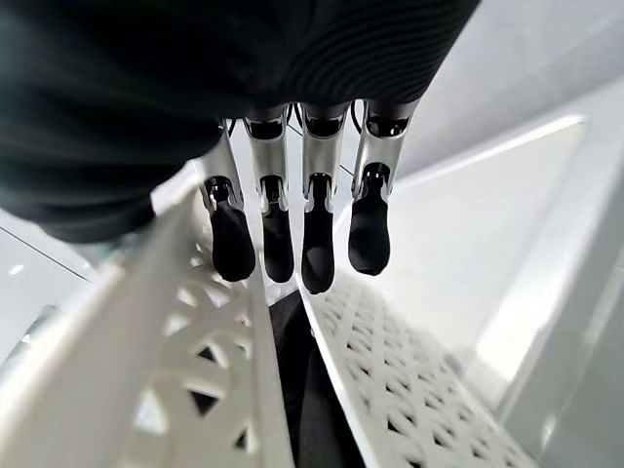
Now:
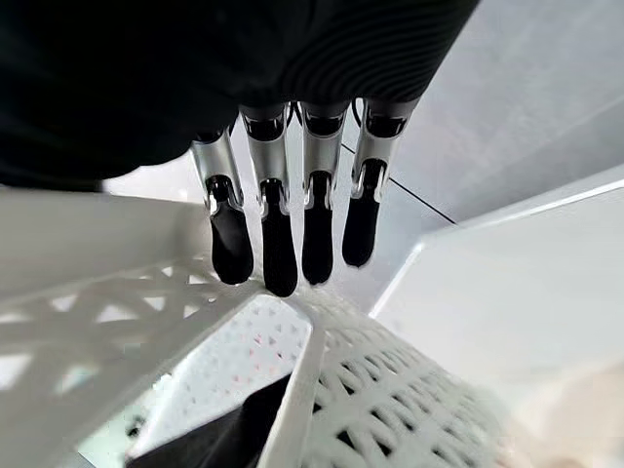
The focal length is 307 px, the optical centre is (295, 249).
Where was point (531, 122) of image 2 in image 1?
hidden
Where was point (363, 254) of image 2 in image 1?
moved
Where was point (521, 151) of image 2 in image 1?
hidden
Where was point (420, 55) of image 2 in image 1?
on the gripper
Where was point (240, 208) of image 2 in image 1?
on the gripper
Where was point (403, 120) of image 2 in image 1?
on the gripper
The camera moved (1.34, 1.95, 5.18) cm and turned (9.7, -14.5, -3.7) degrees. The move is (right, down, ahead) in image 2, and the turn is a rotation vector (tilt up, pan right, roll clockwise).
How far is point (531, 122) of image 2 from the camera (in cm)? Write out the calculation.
Match in image 1: hidden, so can't triangulate
Estimated depth ≈ 32.4 cm
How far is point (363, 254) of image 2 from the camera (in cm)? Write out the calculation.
Match in image 1: it moved, so can't triangulate
Estimated depth ≈ 15.0 cm
